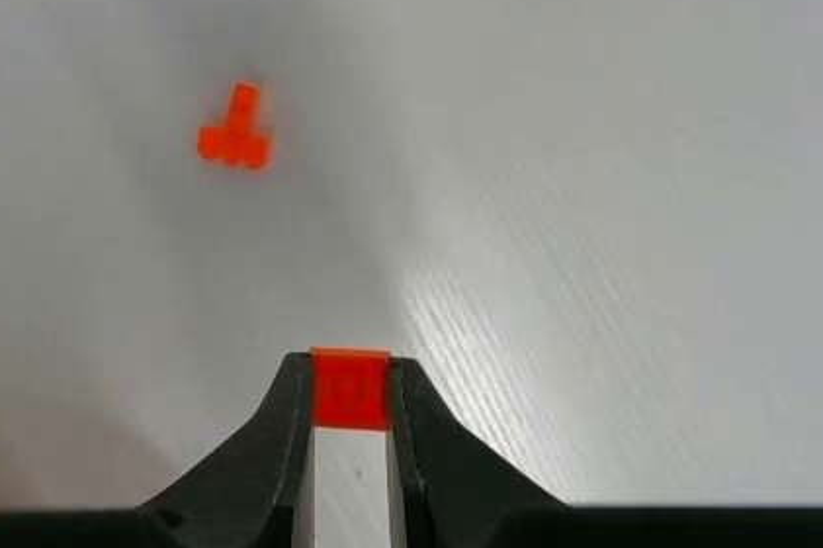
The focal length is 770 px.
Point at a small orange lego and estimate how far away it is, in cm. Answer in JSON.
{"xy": [229, 143], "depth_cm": 26.3}
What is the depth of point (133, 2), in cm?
26.3
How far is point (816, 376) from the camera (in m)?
0.283
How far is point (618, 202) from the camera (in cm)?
27.5
